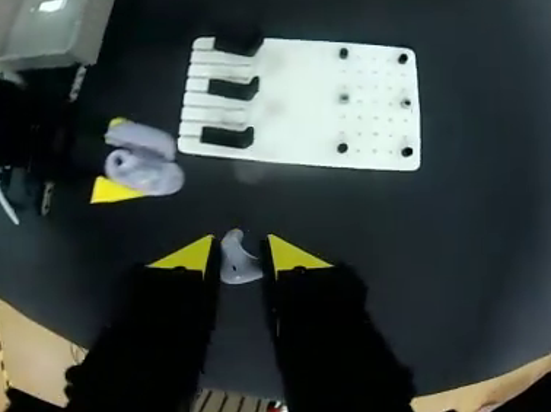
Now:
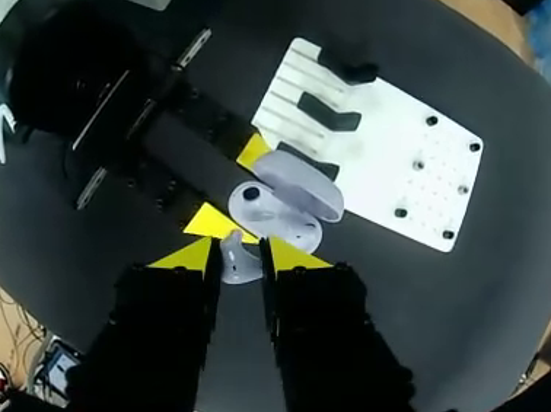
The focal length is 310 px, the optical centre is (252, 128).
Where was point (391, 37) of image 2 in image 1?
out of view
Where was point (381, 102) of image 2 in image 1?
[285, 58]
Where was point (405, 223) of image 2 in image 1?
[353, 156]
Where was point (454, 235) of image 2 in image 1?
[414, 150]
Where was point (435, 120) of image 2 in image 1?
[345, 51]
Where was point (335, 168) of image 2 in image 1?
[251, 130]
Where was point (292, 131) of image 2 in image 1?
[215, 115]
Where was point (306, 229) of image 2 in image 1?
[157, 172]
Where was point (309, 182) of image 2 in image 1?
[141, 137]
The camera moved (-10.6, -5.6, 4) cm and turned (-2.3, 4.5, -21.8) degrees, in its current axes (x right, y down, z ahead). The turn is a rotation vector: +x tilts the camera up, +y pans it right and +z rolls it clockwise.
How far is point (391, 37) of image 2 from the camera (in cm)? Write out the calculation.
Same point in image 1: out of view, so can't triangulate
Estimated depth ≈ 36.9 cm
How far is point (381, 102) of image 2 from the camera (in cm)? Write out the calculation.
Same point in image 1: (285, 58)
Lens distortion: too large to triangulate
Estimated depth ≈ 34.4 cm
